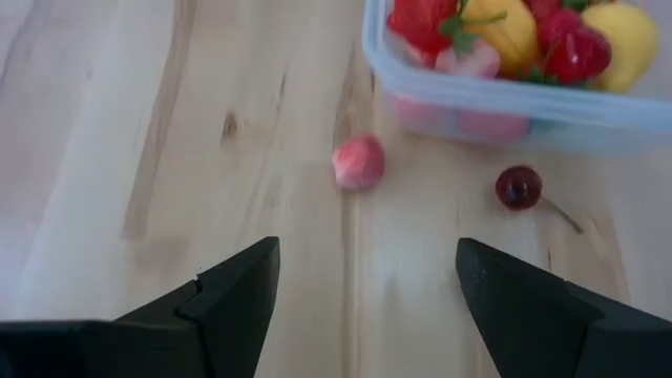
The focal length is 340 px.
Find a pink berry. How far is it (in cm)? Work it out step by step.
Location: (358, 163)
Opposite edges: (354, 137), (364, 189)
Apparent size = √((364 − 354)² + (189 − 137)²) = 53 px
Physical size ≈ 2.8 cm
Distance from the camera = focal length × physical size / apparent size = 340 × 2.8 / 53 = 18.0 cm
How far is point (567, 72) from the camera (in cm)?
15.8
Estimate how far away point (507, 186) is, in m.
0.171
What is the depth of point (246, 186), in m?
0.188
